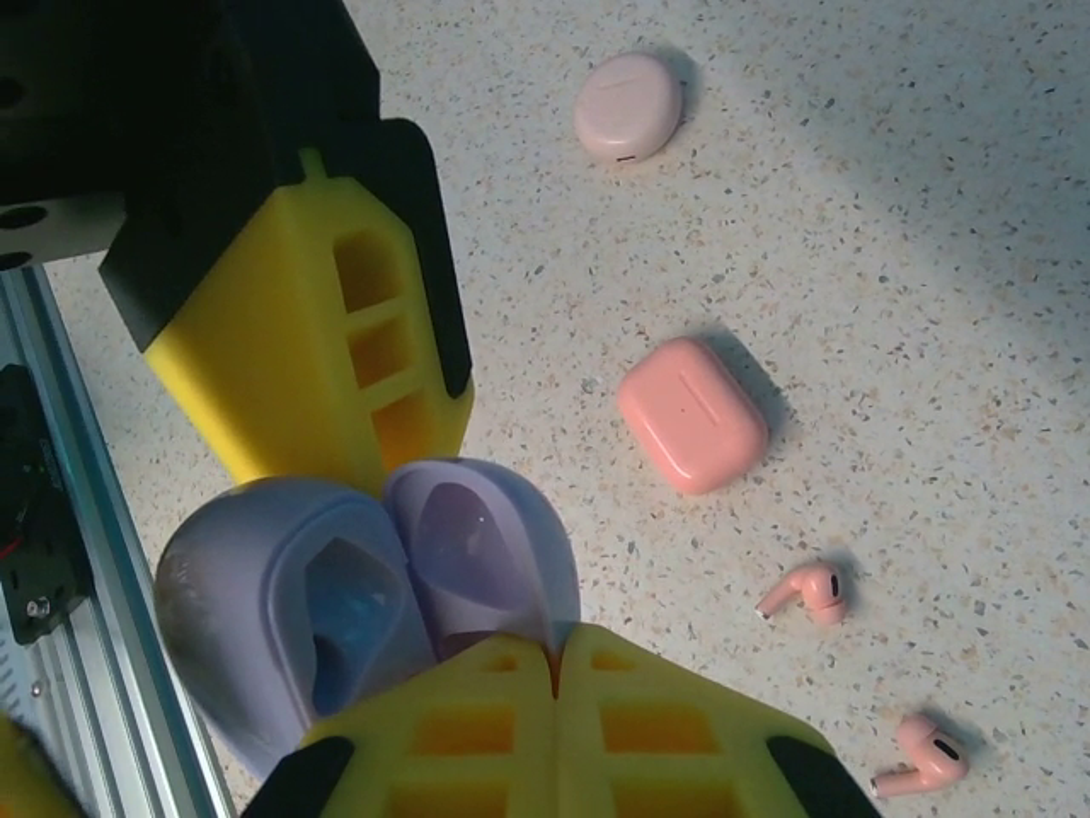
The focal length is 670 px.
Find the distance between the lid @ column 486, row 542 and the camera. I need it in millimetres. 84 millimetres
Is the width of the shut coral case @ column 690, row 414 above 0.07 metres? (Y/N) N
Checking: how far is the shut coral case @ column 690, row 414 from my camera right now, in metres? 0.255 metres
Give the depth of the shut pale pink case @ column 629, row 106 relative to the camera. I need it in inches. 11.5 inches
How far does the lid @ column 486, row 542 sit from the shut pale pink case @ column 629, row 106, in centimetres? 26.1 centimetres
